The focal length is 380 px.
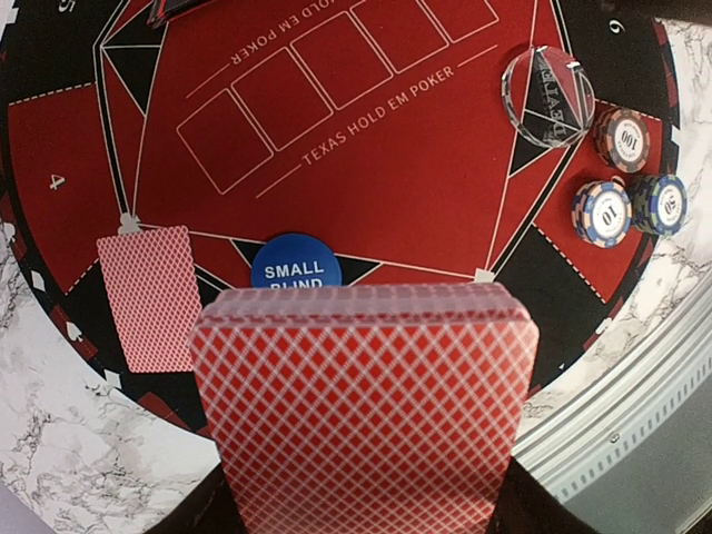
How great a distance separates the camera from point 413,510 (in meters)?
0.074

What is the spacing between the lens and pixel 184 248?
7.51 inches

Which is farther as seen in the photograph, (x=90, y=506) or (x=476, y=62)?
(x=90, y=506)

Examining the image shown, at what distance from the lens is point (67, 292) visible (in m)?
0.190

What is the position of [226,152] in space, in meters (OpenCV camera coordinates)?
(-0.071, -0.063, 0.180)

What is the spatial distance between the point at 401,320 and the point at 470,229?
154mm

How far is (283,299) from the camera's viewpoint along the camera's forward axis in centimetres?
6.9

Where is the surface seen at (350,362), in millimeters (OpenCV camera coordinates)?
(-2, 15, 62)

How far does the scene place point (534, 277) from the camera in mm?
214

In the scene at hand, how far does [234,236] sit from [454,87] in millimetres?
143

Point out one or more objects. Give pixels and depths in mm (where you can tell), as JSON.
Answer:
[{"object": "blue SMALL BLIND disc", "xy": [295, 265], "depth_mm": 195}, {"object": "clear dealer puck", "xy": [547, 97]}]

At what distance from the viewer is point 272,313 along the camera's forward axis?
0.064 m

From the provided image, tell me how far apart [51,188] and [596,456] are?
0.475 metres

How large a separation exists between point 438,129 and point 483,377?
156 millimetres

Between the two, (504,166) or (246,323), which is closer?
(246,323)

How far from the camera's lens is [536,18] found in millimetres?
171

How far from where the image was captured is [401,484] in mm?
72

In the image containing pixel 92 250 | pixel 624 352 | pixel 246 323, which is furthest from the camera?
pixel 624 352
